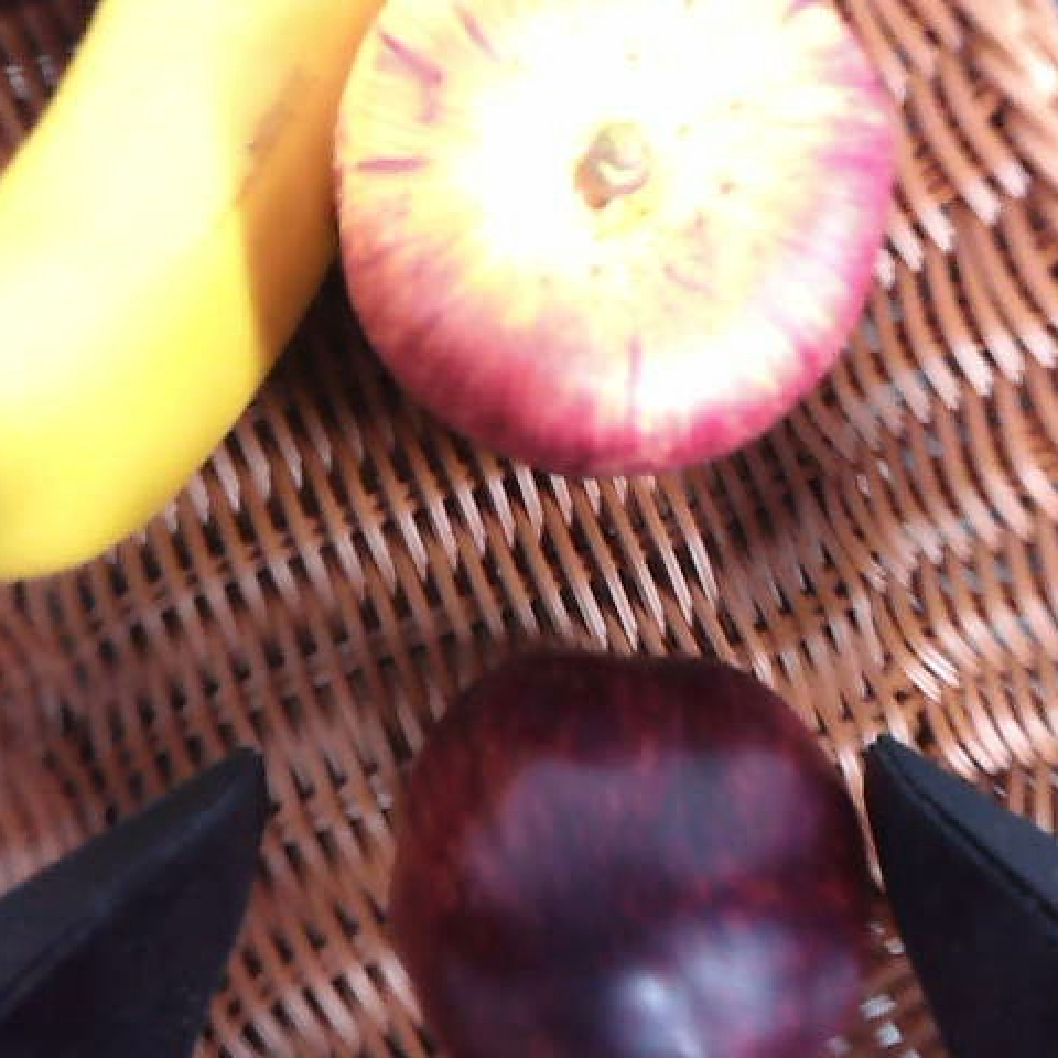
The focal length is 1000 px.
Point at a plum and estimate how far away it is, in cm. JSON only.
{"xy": [622, 858], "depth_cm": 10.7}
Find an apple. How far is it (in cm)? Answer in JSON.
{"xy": [609, 221], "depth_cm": 11.3}
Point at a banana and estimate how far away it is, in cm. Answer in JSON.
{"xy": [89, 311], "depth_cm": 10.8}
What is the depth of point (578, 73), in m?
0.112
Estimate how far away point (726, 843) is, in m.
0.110
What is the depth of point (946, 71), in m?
0.136
